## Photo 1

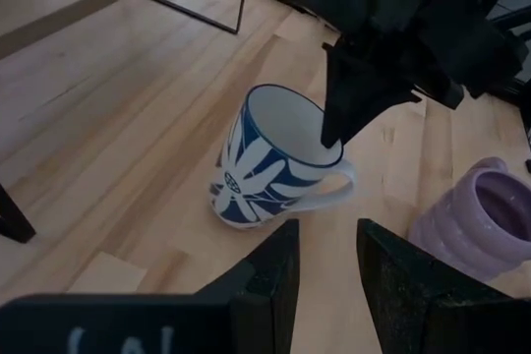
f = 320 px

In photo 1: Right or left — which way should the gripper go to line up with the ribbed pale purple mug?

right

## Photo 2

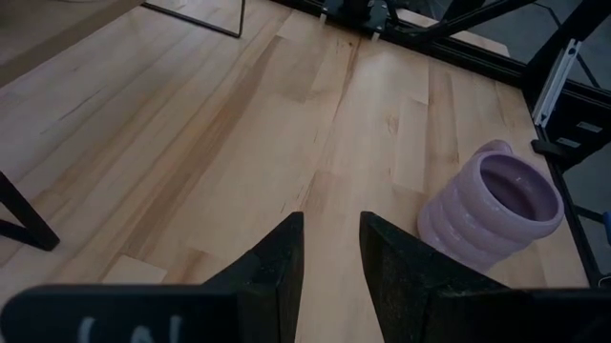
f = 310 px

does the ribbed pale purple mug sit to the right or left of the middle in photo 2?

right

